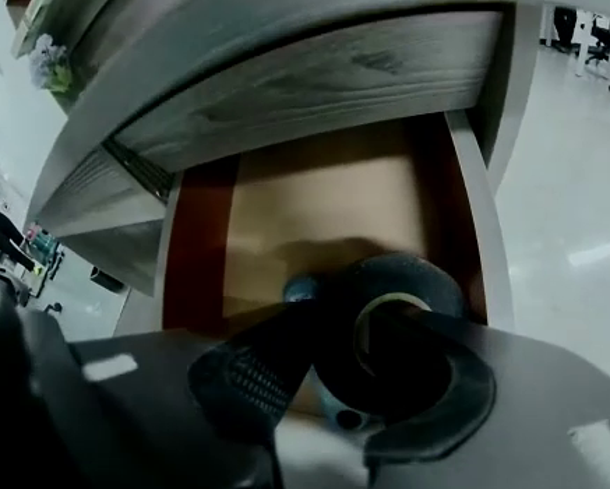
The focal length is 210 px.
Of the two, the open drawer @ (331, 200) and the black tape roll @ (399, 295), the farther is the open drawer.
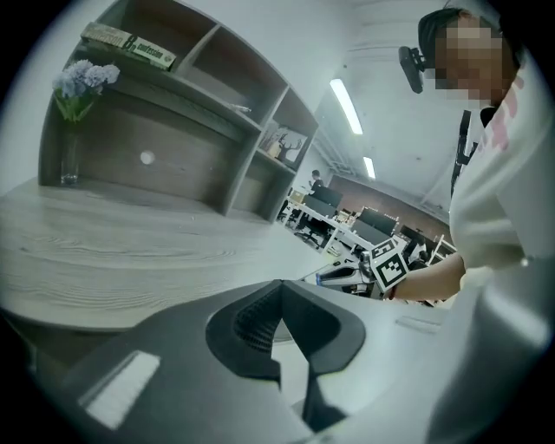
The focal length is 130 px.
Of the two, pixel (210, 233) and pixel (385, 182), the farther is pixel (385, 182).
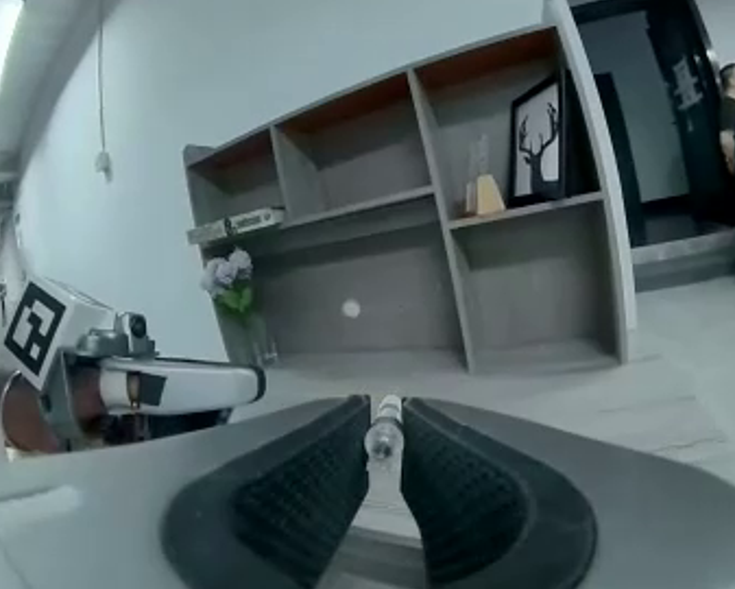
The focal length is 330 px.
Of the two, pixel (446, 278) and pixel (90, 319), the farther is pixel (446, 278).
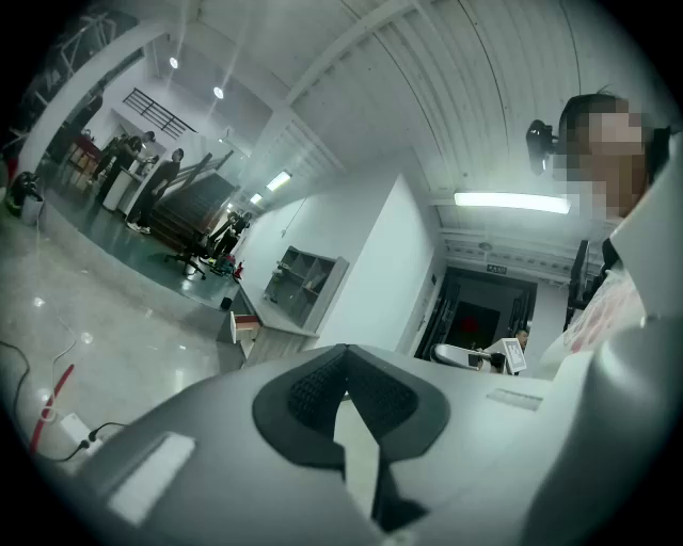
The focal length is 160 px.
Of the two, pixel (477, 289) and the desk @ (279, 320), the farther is pixel (477, 289).
